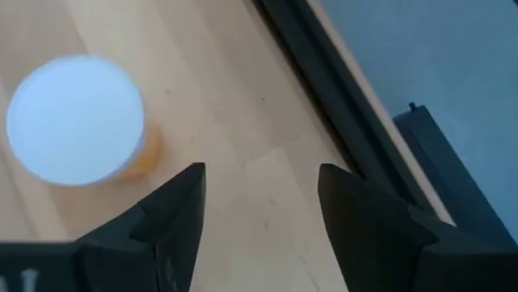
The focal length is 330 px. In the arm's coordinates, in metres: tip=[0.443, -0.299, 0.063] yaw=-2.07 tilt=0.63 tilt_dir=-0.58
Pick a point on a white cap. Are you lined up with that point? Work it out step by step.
White cap: at (76, 119)
Where the gripper would land if lowered straight down: (244, 196)
Error right in the image ≈ -0.064 m
Error up in the image ≈ 0.021 m
Image right, in the arm's axes = (cos(yaw), sin(yaw)) = (cos(-2.07), sin(-2.07)) = (-0.479, -0.878)
Image up, in the arm's axes = (-sin(yaw), cos(yaw)) = (0.878, -0.479)
Move = error right × image right + error up × image up = -0.064 × (-0.479, -0.878) + 0.021 × (0.878, -0.479) = (0.049, 0.046) m
Target = tip + move = (0.443, -0.299) + (0.049, 0.046) = (0.492, -0.253) m
Length of the move = √(0.049² + 0.046²) = 0.067 m
Lined up (within 0.02 m)? 0.067 ≥ 0.02, so no
